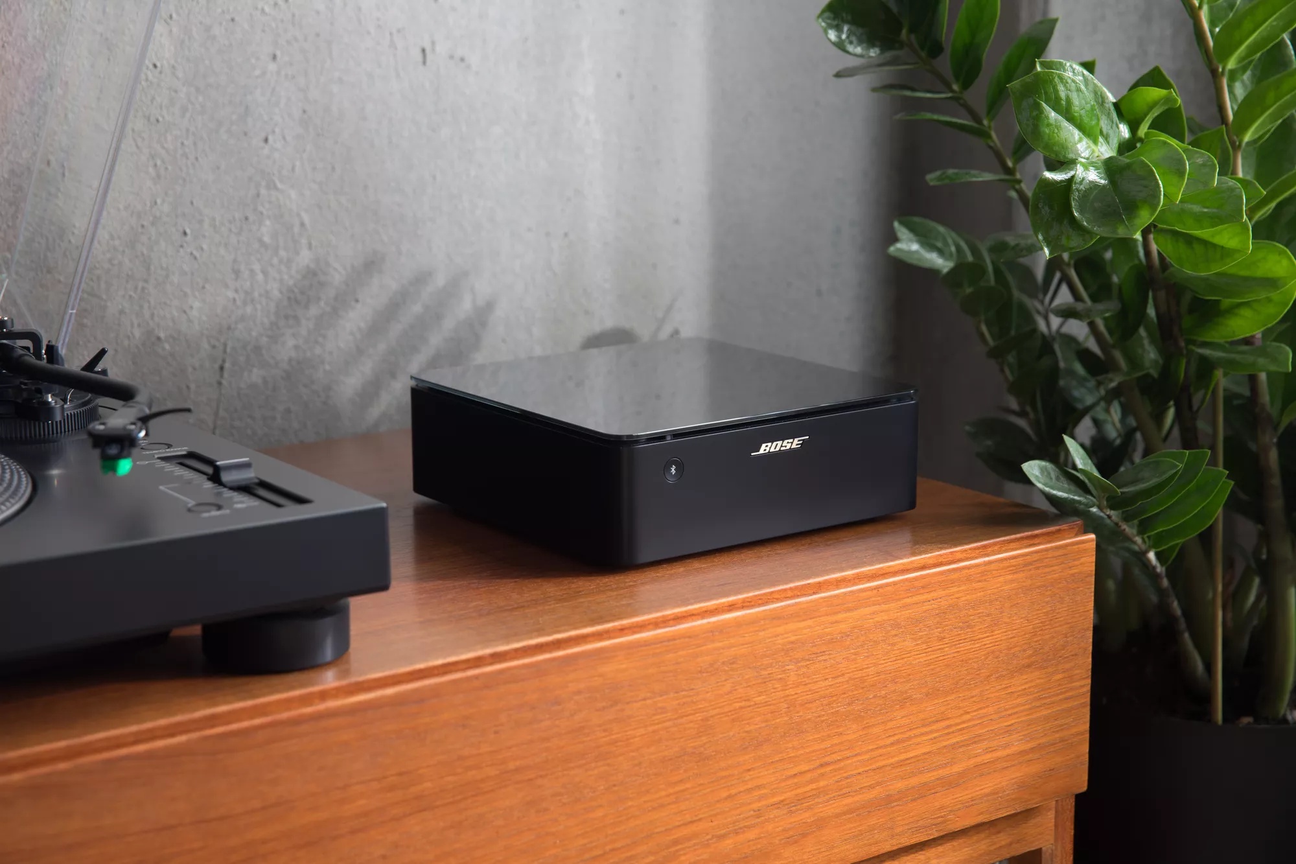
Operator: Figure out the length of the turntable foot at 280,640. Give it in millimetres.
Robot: ~70mm
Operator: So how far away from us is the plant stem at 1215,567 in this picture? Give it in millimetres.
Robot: ~1276mm
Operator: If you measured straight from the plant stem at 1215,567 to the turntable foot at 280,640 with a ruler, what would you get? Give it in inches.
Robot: ~25.7in
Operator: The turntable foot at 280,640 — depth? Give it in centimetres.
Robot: ~91.0cm
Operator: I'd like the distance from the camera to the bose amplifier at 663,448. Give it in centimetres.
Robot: ~104.3cm
